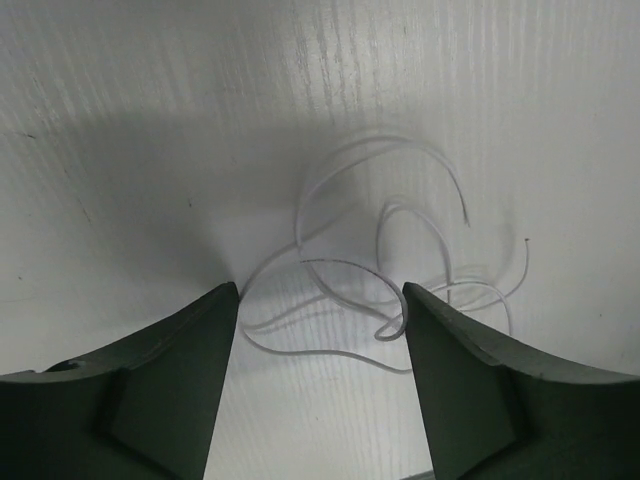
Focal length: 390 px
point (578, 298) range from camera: 170 mm.
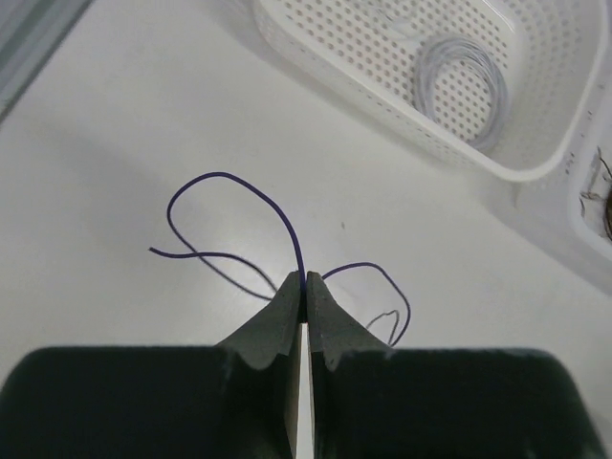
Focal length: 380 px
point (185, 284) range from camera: 346 mm.
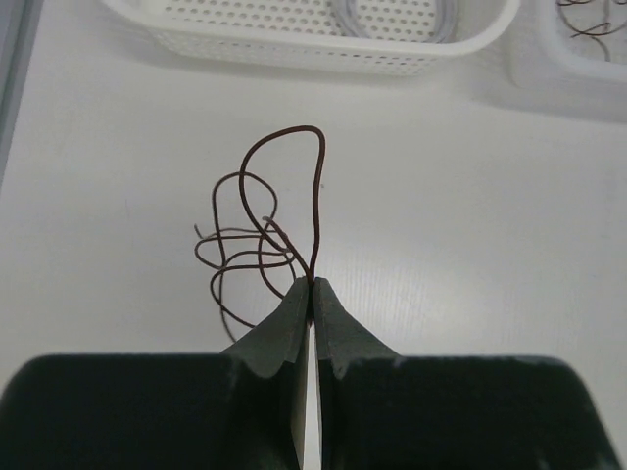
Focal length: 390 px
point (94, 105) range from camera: 366 mm.
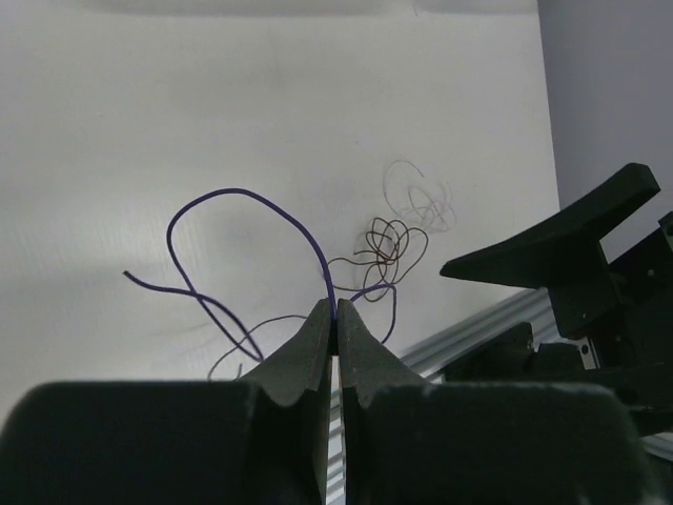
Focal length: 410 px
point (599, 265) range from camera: 238 mm.
